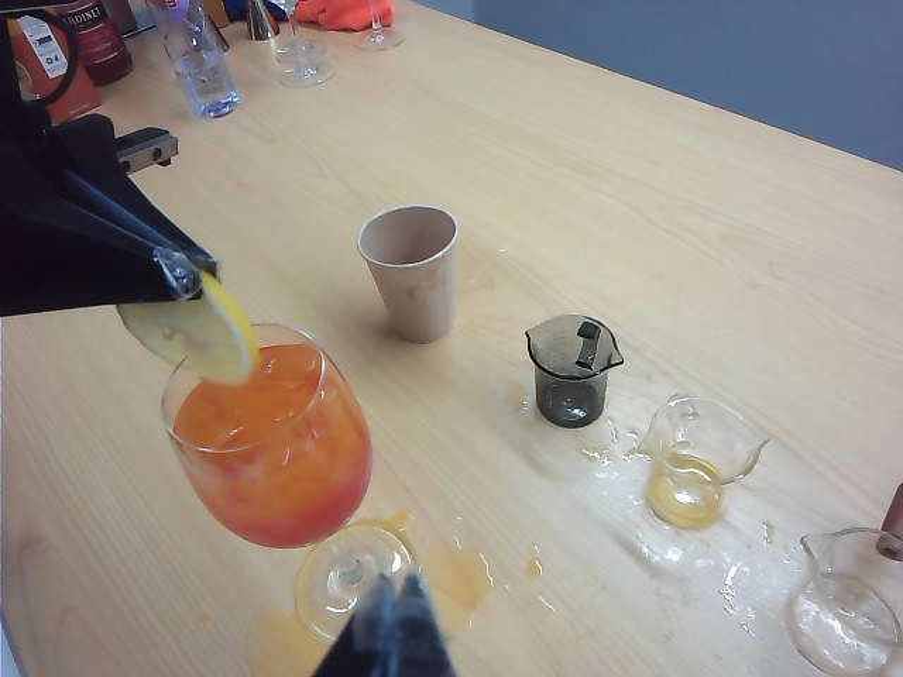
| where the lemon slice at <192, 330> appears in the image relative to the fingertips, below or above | above |
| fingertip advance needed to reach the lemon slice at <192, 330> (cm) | 14.5 |
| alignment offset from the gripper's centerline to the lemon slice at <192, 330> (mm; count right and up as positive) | -95, -44 |
